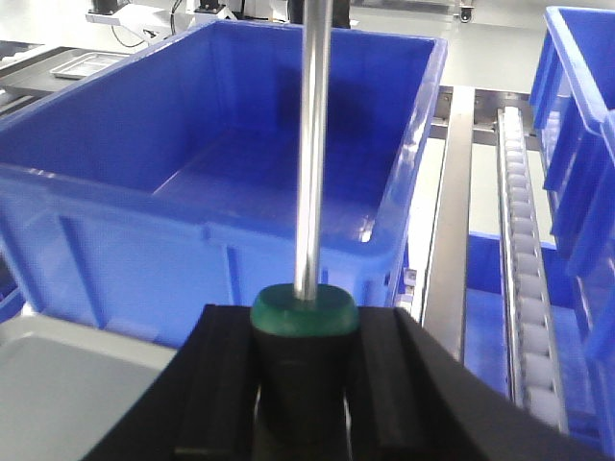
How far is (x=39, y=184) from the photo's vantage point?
1.090 feet

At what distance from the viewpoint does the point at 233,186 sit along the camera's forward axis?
65.7 cm

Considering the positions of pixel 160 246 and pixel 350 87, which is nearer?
pixel 160 246

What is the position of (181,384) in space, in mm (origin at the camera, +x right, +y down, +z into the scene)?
(-22, 30, 83)

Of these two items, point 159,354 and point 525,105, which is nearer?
point 159,354

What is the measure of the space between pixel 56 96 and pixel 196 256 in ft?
0.813

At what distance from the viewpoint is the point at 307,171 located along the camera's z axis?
0.109 meters

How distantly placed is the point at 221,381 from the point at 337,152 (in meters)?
0.665

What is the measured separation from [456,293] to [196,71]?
1.541 feet

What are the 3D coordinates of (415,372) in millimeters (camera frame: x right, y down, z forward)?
(21, 30, 89)

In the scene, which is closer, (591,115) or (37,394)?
(37,394)

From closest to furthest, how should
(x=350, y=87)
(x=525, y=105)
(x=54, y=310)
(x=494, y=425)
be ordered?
(x=494, y=425) → (x=54, y=310) → (x=350, y=87) → (x=525, y=105)

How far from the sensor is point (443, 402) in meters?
0.075

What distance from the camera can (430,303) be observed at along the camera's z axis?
1.472ft

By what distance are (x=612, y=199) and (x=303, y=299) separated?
399 millimetres

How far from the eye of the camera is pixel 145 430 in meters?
0.072

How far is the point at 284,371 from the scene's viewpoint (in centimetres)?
9.9

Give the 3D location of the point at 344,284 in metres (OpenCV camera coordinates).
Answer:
(0.025, 0.046, 0.303)

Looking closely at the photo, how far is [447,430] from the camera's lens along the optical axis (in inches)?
2.85

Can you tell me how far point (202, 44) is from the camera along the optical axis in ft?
2.257

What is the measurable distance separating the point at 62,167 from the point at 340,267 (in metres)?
0.327

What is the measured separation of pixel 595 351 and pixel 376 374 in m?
0.370

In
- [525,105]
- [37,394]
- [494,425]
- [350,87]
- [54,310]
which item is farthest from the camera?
[525,105]
